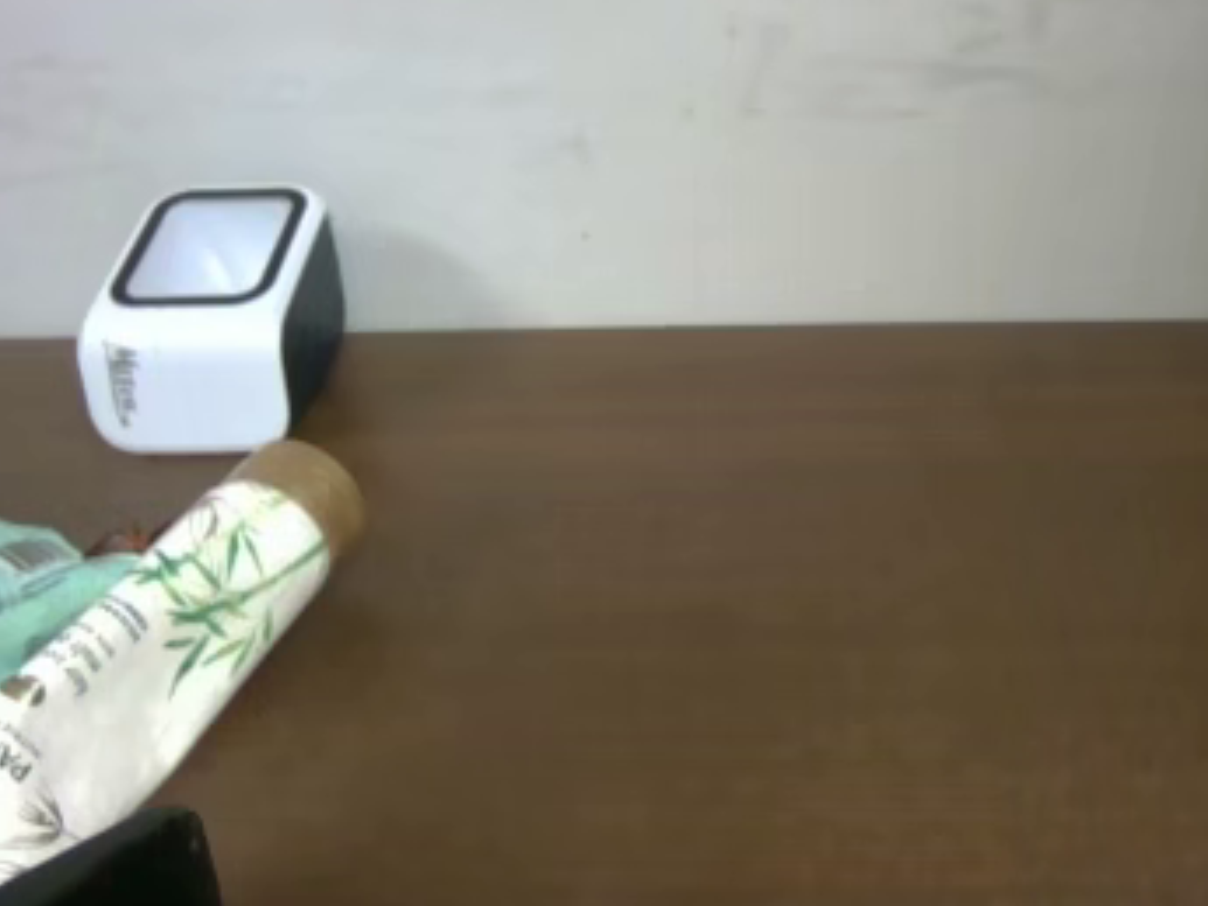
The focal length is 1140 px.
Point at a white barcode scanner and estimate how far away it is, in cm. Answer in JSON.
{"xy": [211, 323], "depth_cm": 49.2}
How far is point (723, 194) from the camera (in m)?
0.600
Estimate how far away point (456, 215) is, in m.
0.605
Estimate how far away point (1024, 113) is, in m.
0.580
